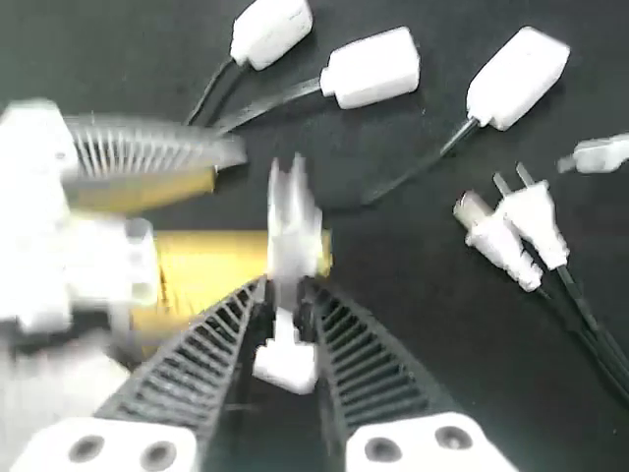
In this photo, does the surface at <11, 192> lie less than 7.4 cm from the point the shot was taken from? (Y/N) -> N
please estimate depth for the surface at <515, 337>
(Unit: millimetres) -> 206 mm
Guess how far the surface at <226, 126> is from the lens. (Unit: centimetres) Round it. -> 28 cm
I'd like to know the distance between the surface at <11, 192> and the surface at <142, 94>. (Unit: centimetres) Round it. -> 21 cm
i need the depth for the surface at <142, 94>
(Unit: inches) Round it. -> 12 in
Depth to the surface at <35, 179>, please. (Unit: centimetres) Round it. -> 12 cm
